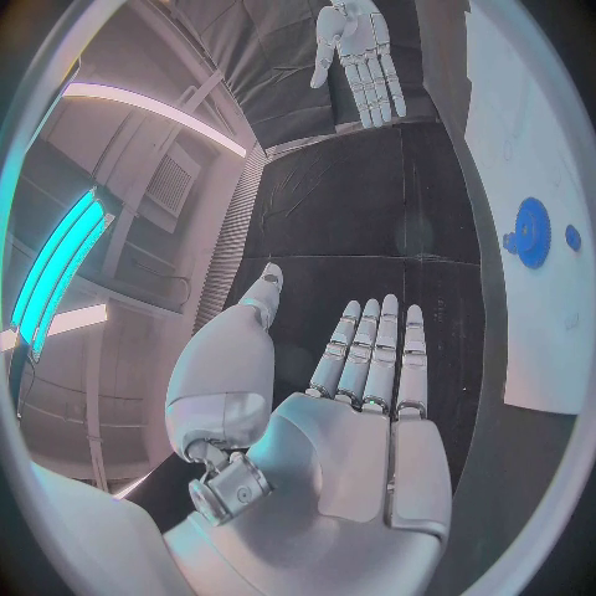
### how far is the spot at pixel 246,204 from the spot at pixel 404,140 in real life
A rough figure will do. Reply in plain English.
The spot at pixel 246,204 lies at a distance from the spot at pixel 404,140 of about 115 centimetres.

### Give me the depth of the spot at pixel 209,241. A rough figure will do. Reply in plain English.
Along the camera's viewing axis, the spot at pixel 209,241 is 133 centimetres out.

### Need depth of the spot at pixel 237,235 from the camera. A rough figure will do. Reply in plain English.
The spot at pixel 237,235 is at a depth of 115 centimetres.

